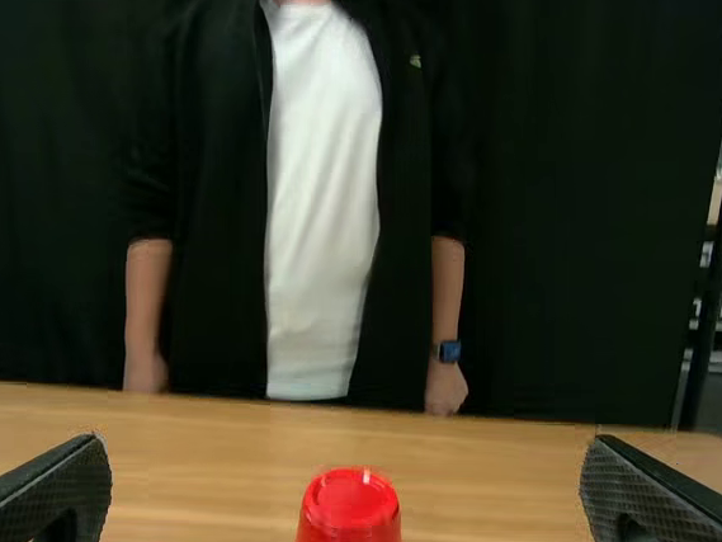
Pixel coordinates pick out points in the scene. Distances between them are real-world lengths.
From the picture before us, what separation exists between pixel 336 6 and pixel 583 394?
760 mm

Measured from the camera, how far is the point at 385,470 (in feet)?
1.764

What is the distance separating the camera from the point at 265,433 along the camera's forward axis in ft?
1.964

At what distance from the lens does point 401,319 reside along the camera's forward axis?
2.363ft

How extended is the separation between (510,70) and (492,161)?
0.147 m

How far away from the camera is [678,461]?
584mm

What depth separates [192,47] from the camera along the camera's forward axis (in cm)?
67.1

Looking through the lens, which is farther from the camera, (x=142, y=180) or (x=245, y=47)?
(x=142, y=180)

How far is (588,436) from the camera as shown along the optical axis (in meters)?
0.633

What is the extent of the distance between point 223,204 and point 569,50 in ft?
1.972

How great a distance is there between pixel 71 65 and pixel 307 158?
43.8 centimetres

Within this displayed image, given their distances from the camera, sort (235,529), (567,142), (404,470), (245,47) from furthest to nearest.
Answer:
1. (567,142)
2. (245,47)
3. (404,470)
4. (235,529)

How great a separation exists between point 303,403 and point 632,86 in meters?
0.736

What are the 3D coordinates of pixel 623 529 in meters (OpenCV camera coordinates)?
(0.044, 0.043, 0.082)

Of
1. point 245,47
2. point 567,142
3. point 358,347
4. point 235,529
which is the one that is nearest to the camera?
point 235,529

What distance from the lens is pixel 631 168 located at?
0.843 m

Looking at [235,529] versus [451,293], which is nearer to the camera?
[235,529]

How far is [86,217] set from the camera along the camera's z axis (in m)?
0.800

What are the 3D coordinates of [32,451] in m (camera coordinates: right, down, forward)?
(-0.372, 0.204, 0.533)

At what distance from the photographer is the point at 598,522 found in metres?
0.089

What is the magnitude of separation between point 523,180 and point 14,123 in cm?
83.8

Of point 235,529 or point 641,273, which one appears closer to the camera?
point 235,529

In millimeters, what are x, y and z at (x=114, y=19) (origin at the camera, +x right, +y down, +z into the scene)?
(-385, -394, 759)
